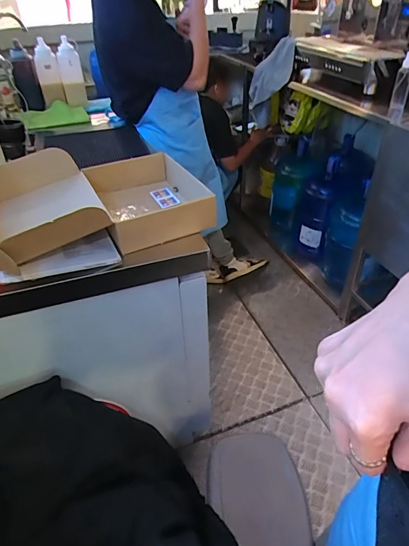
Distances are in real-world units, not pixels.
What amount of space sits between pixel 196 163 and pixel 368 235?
0.69m

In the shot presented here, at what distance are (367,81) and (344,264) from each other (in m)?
0.71

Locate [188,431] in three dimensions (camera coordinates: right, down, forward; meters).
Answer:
(-0.045, 0.452, 1.101)

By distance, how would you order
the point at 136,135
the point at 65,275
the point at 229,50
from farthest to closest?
the point at 229,50, the point at 136,135, the point at 65,275

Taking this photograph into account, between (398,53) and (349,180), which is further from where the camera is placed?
(349,180)

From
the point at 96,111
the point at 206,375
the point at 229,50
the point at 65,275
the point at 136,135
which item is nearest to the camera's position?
the point at 65,275

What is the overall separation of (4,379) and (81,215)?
389 millimetres

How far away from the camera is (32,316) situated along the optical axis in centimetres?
69.1

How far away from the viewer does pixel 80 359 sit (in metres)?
0.80

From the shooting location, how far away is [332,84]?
6.011ft

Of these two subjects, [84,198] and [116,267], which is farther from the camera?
[84,198]

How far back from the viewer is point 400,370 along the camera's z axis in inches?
8.76

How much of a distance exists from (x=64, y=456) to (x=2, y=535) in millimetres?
142

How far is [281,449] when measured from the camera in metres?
0.86

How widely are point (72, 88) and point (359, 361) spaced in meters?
1.45

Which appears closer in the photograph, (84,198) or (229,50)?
(84,198)

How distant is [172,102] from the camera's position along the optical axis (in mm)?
1228

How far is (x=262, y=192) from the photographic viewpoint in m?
2.33

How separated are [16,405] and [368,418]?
0.69 meters

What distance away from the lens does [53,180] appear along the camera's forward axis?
0.84 meters

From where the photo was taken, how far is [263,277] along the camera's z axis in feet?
6.24

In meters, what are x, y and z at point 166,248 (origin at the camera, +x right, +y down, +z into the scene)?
(-0.076, -0.048, 0.761)

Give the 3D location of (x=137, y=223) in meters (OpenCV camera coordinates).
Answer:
(-0.123, -0.090, 0.699)
